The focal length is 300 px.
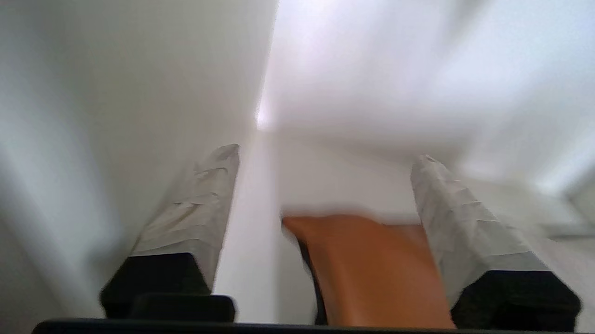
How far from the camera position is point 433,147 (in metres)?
0.652

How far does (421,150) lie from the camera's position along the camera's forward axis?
25.89 inches
